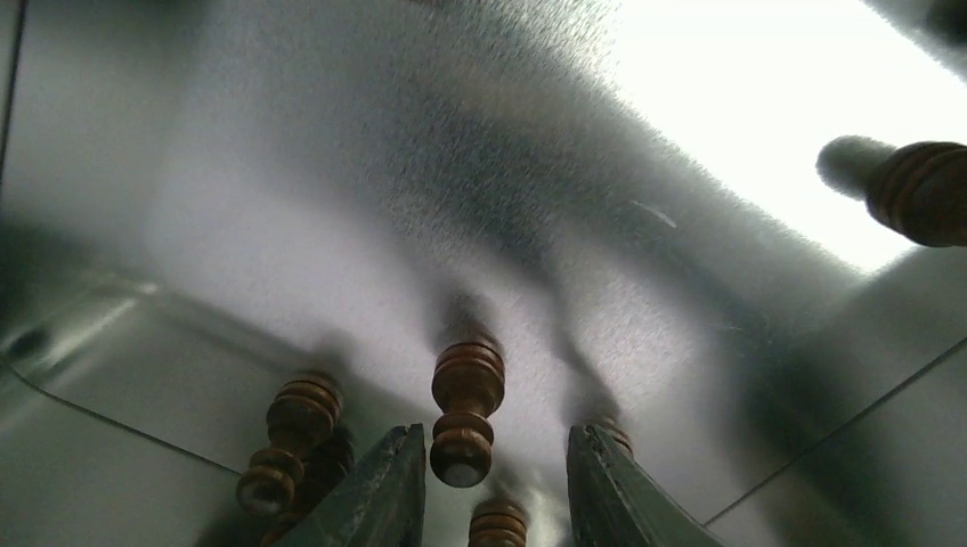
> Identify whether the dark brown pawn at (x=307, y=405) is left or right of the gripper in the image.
left
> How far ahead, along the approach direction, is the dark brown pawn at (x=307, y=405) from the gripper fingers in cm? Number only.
1.6
